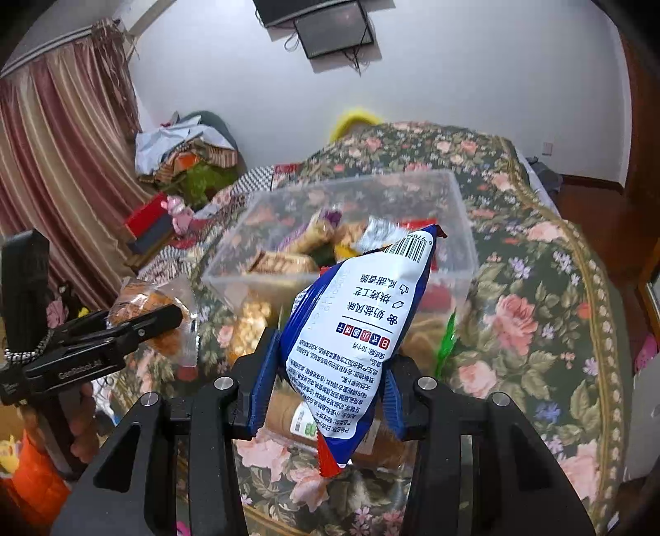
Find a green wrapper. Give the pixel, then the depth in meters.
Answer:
(445, 342), 0.168 meters

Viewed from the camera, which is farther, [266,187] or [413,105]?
[413,105]

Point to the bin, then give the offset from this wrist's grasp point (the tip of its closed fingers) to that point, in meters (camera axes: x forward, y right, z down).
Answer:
(462, 214), offset (0.061, 0.118, -0.087)

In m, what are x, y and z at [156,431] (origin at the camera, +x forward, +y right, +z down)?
(0.051, -0.047, 0.045)

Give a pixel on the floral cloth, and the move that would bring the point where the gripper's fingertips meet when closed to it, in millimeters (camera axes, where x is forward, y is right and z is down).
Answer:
(531, 330), offset (40, 188, 14)

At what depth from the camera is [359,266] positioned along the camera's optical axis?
4.13 inches

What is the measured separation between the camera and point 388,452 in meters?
0.124

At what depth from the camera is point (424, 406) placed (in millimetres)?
69

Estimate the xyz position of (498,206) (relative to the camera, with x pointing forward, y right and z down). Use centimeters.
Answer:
(37.9, 32.5, -12.5)

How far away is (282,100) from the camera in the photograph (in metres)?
1.321

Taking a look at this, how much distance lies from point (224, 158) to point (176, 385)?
1617 mm

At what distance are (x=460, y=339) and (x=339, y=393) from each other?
164mm

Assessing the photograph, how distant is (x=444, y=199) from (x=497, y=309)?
0.433 feet

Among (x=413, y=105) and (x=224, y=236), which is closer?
(x=224, y=236)

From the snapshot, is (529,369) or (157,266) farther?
(157,266)

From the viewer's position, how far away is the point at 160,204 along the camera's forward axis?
3.347 ft

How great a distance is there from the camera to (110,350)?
10.2 centimetres

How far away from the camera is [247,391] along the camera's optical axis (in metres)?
0.073

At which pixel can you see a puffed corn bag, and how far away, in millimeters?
[252, 326], 220 millimeters

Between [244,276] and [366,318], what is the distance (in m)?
0.162

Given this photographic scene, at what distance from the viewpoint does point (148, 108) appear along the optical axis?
4.759ft
